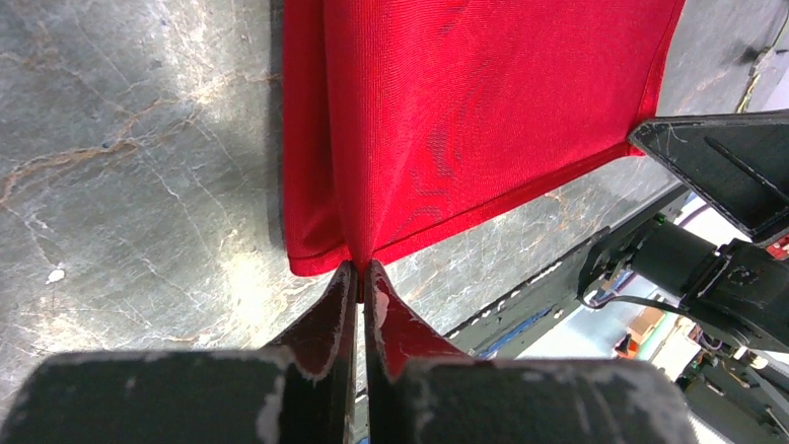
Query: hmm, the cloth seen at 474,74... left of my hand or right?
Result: Right
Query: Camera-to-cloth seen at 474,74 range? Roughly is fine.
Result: Around 7 in
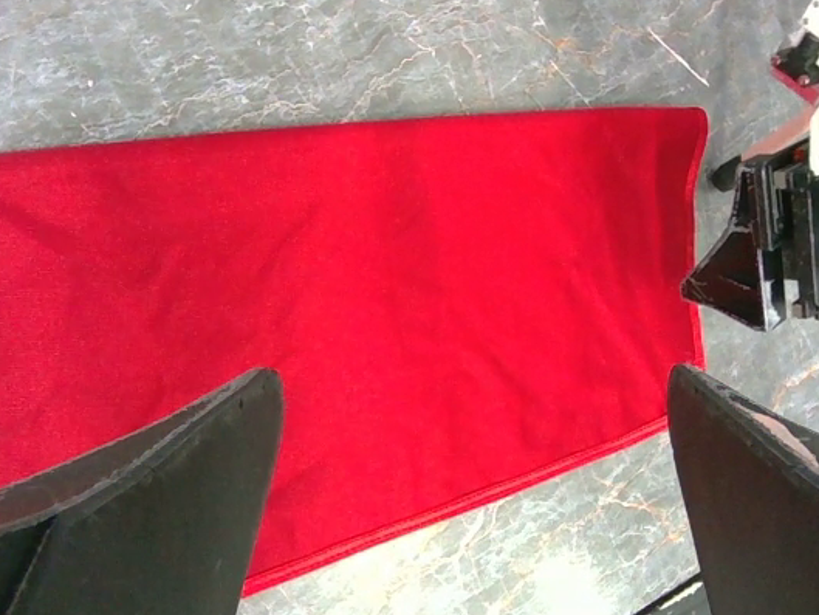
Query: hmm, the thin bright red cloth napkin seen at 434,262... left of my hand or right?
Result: Left
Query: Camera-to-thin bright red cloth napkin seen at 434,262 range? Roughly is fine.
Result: Around 15 in
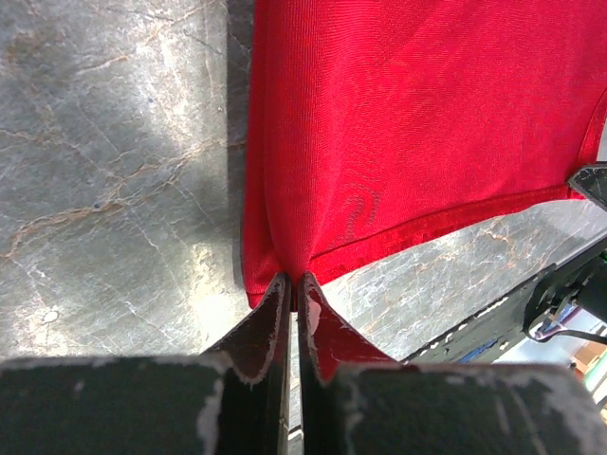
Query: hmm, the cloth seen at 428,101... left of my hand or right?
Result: Right
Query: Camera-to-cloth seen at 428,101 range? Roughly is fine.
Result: Around 6 in
